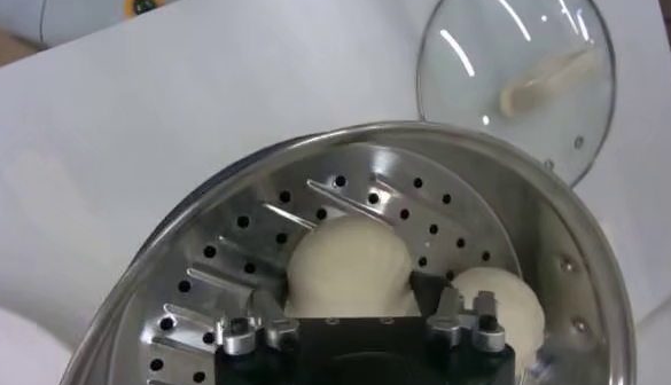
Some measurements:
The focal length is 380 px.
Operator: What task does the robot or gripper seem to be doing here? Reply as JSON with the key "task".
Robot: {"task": "placing buns in a steamer or taking them out"}
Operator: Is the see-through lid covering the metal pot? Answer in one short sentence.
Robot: No, the lid is lying off to the side.
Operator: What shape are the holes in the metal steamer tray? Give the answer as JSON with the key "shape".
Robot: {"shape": "round"}
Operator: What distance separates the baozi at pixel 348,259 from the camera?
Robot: Roughly 23.0 centimetres from the viewpoint.
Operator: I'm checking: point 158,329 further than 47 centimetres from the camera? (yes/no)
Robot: no
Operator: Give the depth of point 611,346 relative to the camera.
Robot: About 21.8 centimetres.
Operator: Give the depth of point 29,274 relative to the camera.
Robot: Approximately 30.7 centimetres.
